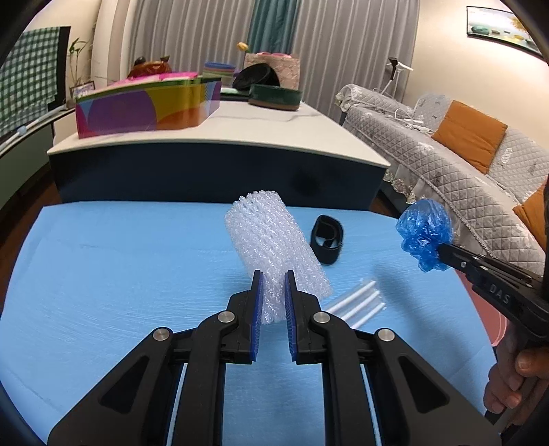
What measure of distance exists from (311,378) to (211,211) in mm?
233

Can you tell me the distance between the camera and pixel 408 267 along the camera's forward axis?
0.844ft

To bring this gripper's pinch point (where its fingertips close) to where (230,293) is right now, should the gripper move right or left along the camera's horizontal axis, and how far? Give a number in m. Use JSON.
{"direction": "left", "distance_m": 0.043}

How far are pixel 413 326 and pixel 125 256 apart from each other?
0.34m

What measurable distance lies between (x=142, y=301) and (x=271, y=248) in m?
0.14

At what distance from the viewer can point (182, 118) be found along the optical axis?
0.25 metres

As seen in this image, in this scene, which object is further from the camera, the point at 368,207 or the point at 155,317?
the point at 368,207

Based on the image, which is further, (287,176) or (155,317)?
(287,176)

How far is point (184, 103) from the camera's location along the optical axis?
234mm

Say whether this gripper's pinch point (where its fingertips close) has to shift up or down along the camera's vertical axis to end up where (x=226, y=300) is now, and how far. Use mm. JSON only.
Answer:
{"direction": "down", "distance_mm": 37}

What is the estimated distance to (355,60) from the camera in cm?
152.1

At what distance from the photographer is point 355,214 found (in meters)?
0.32

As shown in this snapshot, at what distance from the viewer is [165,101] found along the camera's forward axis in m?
0.22

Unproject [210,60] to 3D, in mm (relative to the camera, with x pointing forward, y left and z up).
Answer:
(1436, 586, 1497)

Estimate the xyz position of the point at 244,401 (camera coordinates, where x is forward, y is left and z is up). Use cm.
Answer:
(11.7, 2.3, -13.6)

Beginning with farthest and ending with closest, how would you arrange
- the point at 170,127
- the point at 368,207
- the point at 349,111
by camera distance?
the point at 349,111 > the point at 368,207 > the point at 170,127

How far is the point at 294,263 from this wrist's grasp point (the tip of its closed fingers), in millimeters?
16

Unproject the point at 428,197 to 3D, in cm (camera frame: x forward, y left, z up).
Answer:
(69.0, -62.5, 10.8)

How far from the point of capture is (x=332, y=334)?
6.5 cm

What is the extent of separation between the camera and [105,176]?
239mm

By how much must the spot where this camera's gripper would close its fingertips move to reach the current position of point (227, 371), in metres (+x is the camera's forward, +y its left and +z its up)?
(0.005, 0.037, -0.083)

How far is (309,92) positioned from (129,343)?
2179 mm

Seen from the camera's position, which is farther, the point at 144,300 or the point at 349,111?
the point at 349,111

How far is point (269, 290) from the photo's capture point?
0.398ft

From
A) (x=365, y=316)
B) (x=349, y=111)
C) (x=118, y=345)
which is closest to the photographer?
(x=118, y=345)

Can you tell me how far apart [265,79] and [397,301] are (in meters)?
0.64

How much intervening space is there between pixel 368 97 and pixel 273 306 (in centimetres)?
175.4
